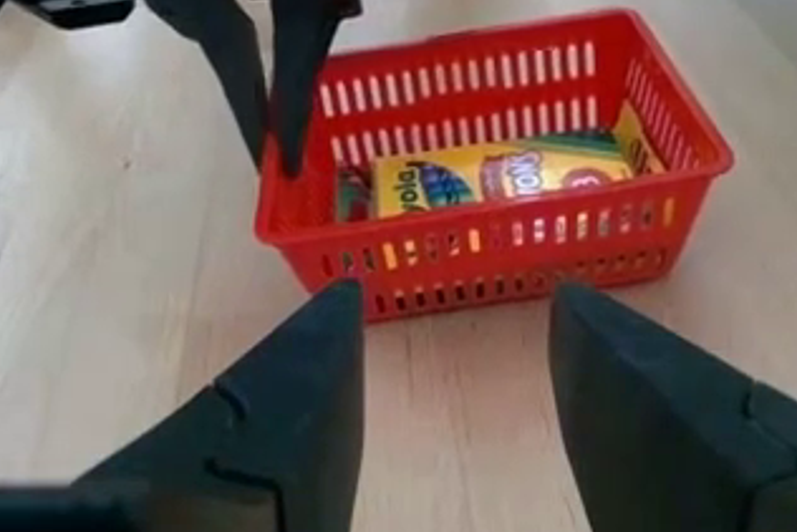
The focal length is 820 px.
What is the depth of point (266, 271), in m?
0.333
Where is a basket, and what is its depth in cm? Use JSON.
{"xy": [530, 79], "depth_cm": 34.8}
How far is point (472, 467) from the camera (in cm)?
24.9
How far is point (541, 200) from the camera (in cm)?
25.6
